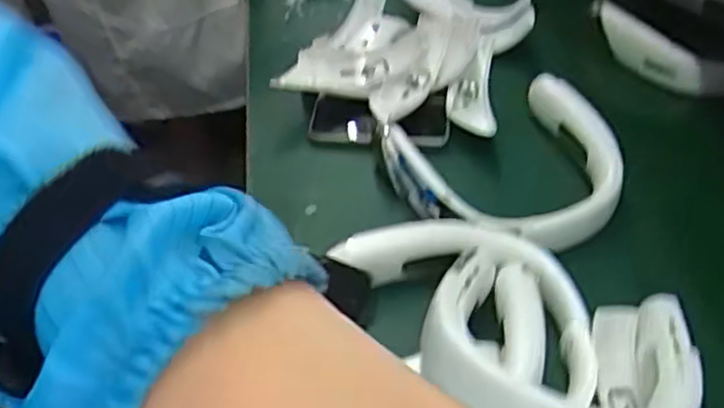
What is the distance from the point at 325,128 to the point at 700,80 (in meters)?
0.430

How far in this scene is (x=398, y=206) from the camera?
75.4 centimetres

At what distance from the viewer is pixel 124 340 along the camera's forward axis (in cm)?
13.4

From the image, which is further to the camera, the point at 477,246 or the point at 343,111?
the point at 343,111

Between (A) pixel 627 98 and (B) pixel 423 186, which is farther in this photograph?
(A) pixel 627 98

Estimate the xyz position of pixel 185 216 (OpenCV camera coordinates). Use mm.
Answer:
(-37, 3, 148)

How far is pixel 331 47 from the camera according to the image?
0.856 metres

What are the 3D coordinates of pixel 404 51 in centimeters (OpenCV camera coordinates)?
(4.8, -17.2, 80.2)

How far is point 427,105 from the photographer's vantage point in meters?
0.799

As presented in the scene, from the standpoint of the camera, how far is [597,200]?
2.115ft

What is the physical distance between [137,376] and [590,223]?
0.573 m

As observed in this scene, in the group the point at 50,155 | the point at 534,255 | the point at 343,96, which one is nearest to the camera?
the point at 50,155

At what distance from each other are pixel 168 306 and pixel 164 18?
952mm

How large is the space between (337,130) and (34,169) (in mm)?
666

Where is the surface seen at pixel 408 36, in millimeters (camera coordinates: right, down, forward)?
(53, -191, 809)

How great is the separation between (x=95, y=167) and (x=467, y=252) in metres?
0.460

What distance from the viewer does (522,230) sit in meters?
0.635

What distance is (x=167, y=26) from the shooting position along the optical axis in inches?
40.00

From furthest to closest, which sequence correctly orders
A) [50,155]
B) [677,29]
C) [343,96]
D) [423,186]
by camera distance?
[677,29] → [343,96] → [423,186] → [50,155]

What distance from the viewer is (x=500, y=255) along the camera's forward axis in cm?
59.5

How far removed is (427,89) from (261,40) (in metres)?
0.315

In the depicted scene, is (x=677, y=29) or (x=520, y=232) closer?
(x=520, y=232)

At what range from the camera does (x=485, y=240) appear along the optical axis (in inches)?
23.91
